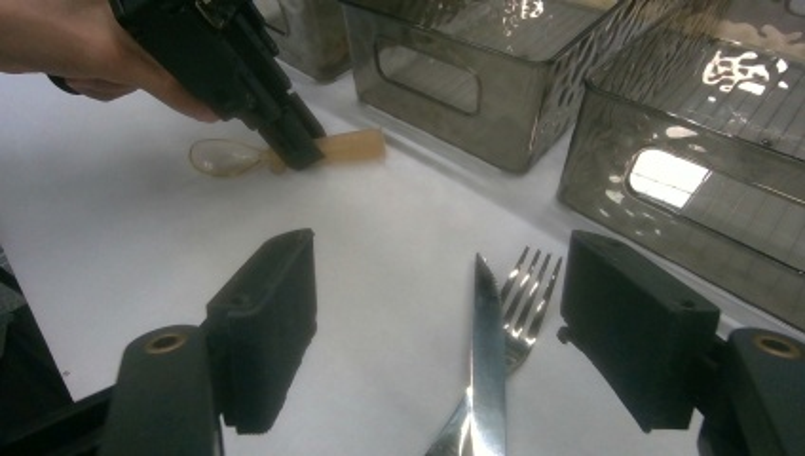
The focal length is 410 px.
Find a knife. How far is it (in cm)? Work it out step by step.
Location: (486, 356)
Edge pixels: (471, 355), (504, 355)
Size in pixels = 504 - 471 = 33 px
True size: about 1.4 cm
Depth = focal length * true size / size in pixels = 410 * 1.4 / 33 = 17.4 cm
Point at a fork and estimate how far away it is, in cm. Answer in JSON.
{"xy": [524, 308], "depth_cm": 19.8}
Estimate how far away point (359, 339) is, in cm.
19.6
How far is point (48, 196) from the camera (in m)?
0.276
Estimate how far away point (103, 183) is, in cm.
28.2
